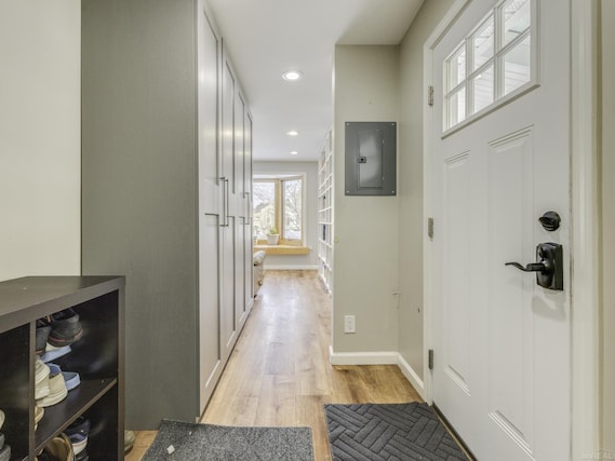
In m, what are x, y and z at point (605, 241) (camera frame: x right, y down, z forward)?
(0.73, 0.03, 0.78)

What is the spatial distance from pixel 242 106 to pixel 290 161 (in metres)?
3.86

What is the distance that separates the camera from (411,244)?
1927mm

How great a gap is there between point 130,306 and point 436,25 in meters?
2.10

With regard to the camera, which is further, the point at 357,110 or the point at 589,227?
the point at 357,110

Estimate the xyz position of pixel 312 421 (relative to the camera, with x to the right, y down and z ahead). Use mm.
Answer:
(23, 951, 1525)

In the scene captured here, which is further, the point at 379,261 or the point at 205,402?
the point at 379,261

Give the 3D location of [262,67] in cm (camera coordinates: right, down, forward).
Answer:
(-38, -134, 251)

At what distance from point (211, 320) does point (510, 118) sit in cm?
164

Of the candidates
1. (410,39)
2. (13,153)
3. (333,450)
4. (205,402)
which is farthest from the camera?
(410,39)

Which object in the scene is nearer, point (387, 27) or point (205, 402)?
point (205, 402)

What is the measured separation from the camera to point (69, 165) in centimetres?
133

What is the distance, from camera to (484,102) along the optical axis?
1252 mm

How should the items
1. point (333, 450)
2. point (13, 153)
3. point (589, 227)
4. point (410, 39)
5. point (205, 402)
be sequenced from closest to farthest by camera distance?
point (589, 227), point (13, 153), point (333, 450), point (205, 402), point (410, 39)

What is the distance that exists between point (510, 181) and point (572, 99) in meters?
0.31

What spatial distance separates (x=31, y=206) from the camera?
3.62 ft

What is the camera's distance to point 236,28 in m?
1.98

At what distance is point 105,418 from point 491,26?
2073 mm

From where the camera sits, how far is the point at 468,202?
4.41 feet

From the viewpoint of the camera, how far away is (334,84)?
2.17 metres

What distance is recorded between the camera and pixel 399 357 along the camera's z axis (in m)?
2.12

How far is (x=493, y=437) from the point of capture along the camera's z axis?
1.18 m

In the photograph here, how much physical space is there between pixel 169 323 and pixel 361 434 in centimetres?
104
